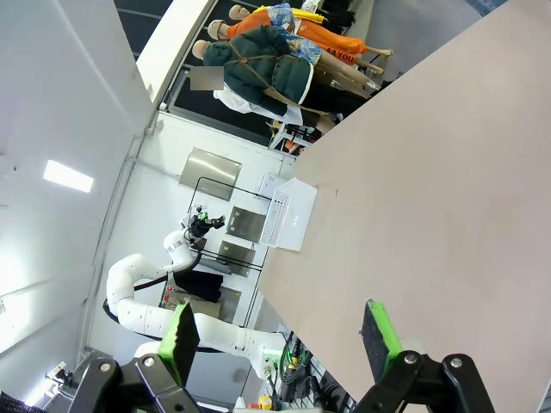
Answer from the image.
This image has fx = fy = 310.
The surface at (305, 322) vs the surface at (151, 157), which is nearer the lens? Answer in a sentence. Answer: The surface at (305, 322) is nearer.
The surface at (200, 101) vs the surface at (544, 150), which is nearer the lens? Answer in a sentence. Answer: The surface at (544, 150) is nearer.
The surface at (467, 346) vs the surface at (141, 93), which is nearer the lens? Answer in a sentence. Answer: The surface at (467, 346) is nearer.
the depth at the surface at (259, 43)? Tell me briefly. Answer: Roughly 1.99 m.
What is the distance between the surface at (544, 150) and the surface at (305, 322), measured point to point? Answer in a sentence. Answer: I get 0.59 m.
